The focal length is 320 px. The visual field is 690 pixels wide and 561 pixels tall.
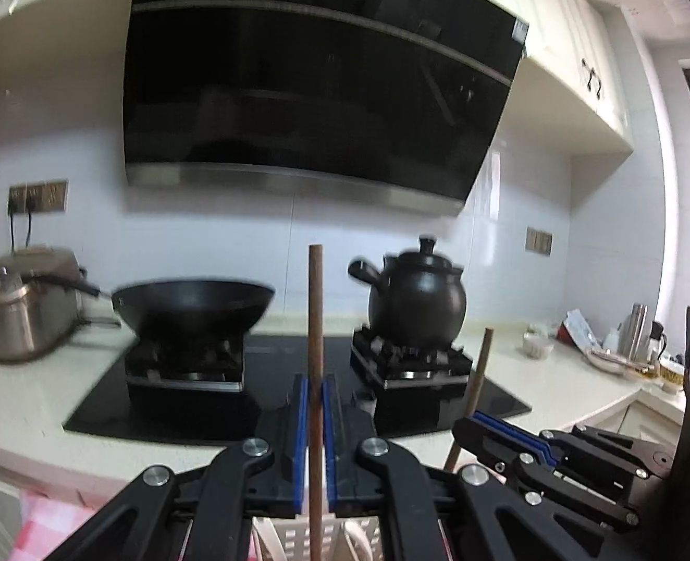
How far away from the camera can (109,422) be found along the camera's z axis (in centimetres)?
32.2

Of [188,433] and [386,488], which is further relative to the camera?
[188,433]

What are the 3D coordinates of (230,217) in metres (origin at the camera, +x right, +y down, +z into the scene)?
(-0.299, -0.169, 0.799)

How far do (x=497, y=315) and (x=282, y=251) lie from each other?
0.830 meters

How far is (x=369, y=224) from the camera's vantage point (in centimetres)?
91.7

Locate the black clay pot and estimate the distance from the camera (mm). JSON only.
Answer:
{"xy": [416, 296], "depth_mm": 590}

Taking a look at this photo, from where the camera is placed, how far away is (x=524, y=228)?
3.618 feet

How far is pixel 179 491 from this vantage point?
2.26 inches

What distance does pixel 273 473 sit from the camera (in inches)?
2.69

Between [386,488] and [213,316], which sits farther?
[213,316]

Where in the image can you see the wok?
(192, 302)

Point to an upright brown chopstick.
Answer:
[316, 395]

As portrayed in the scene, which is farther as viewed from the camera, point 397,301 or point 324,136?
point 324,136

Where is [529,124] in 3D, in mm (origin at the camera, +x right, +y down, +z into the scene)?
(742, -625, 1017)

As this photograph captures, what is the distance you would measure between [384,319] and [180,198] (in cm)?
59.9

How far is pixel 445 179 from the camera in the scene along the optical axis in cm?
80.7

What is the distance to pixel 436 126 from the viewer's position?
70.5 cm

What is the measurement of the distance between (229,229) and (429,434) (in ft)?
2.220

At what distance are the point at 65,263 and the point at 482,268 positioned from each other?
4.066 feet

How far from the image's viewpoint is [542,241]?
114.5cm
